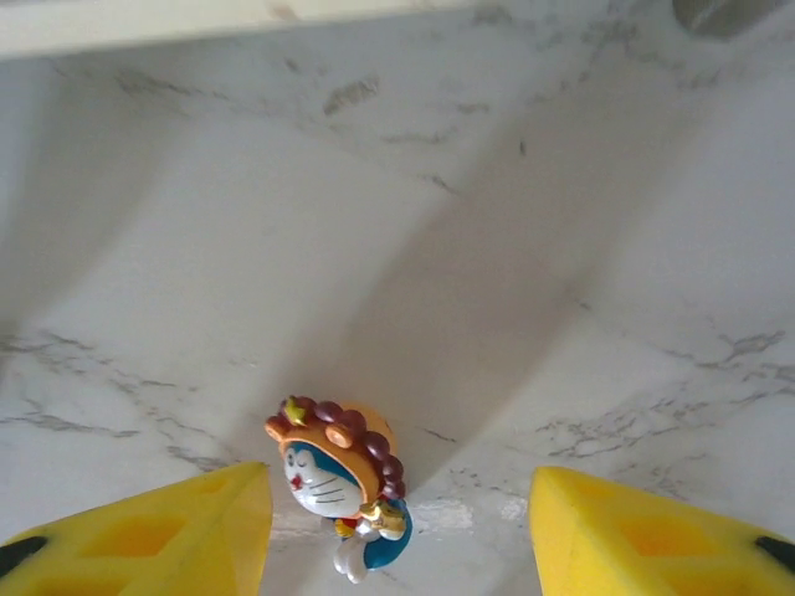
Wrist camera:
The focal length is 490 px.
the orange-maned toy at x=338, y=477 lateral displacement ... 15 mm to the left
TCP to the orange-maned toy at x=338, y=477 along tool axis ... 17 mm
